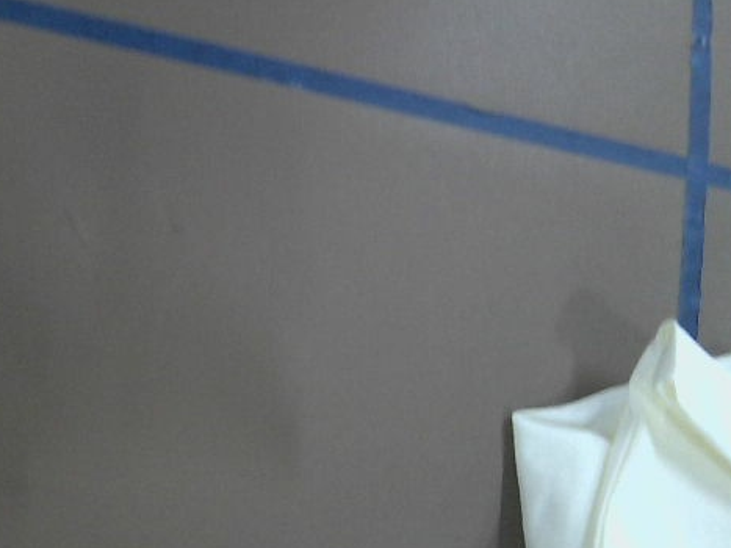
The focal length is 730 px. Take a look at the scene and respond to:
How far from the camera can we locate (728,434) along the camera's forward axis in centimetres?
25.5

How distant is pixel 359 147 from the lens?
264 mm

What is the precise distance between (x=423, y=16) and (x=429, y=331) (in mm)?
121

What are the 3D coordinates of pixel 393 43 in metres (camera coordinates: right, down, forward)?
(0.010, -0.086, 0.278)

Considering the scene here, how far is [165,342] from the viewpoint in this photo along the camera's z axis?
0.236 metres

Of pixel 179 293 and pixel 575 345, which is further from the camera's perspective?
pixel 575 345

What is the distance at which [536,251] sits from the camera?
27.8cm

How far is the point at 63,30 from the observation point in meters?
0.245

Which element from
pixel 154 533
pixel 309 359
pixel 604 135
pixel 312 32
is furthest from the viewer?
pixel 604 135

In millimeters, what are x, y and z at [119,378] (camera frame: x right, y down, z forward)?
(-79, 34, 230)

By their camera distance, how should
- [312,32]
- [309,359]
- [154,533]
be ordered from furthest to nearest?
[312,32] > [309,359] > [154,533]

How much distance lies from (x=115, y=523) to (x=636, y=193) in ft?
0.743

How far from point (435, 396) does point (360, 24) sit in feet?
0.461

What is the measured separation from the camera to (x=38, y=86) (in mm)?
239

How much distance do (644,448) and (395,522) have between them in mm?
89

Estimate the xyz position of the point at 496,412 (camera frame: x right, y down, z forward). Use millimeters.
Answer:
(47, 50, 260)

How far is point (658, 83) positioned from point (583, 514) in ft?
0.576

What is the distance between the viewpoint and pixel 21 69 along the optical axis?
238mm

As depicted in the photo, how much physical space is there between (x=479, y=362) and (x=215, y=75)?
0.138 m

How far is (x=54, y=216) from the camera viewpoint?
23.2cm

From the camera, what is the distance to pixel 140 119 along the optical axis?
0.245 metres

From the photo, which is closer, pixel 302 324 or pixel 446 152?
pixel 302 324

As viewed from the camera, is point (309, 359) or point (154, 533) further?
point (309, 359)
